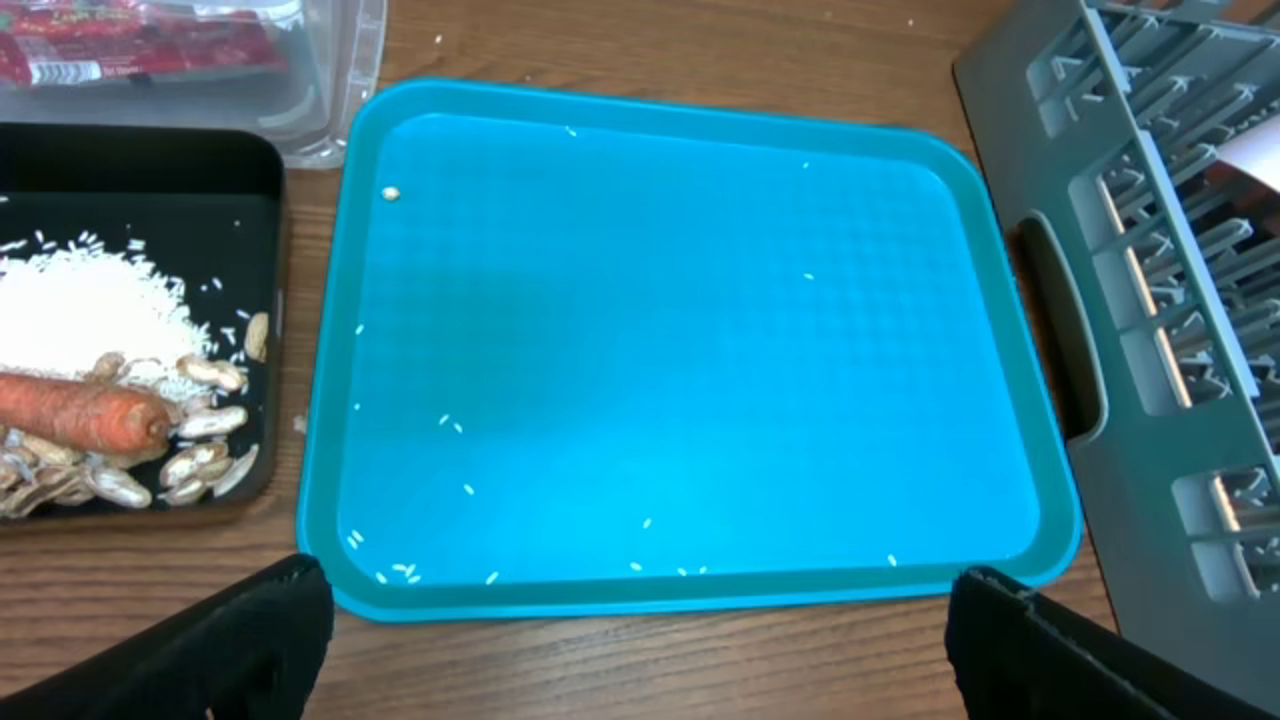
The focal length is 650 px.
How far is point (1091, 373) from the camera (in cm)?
38.7
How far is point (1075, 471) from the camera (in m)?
0.391
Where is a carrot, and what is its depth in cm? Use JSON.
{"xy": [91, 417], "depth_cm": 26.1}
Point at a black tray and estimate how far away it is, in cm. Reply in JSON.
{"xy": [181, 189], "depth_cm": 33.7}
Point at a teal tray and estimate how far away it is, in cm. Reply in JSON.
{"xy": [687, 293], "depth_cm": 38.4}
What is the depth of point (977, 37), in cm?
53.3
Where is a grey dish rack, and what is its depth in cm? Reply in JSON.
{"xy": [1109, 87], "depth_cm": 38.4}
